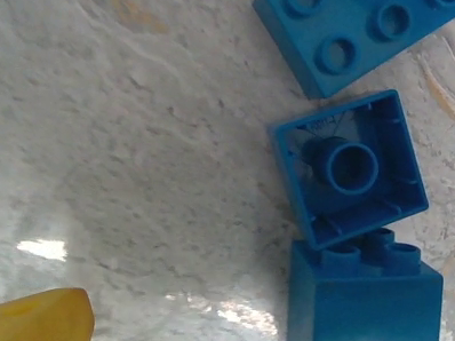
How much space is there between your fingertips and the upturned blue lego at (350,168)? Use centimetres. About 4.0 centimetres
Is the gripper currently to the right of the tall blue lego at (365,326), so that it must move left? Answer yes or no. No
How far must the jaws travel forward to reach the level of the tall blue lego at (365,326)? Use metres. About 0.007 metres
